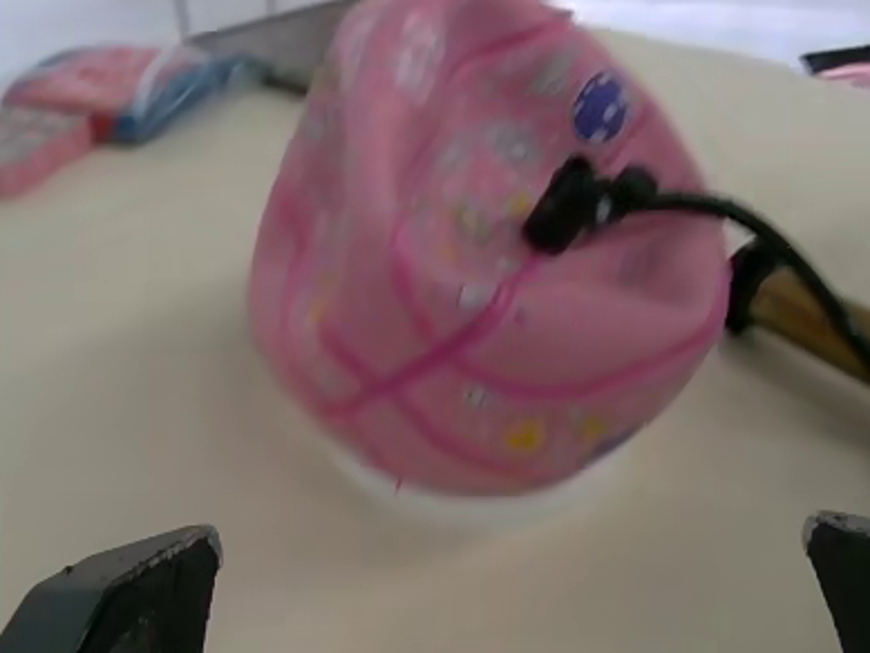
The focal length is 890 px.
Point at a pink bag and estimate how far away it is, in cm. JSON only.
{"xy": [473, 361], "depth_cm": 20.7}
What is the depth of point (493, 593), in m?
0.27
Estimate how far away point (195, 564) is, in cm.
9.7
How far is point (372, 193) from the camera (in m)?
0.20
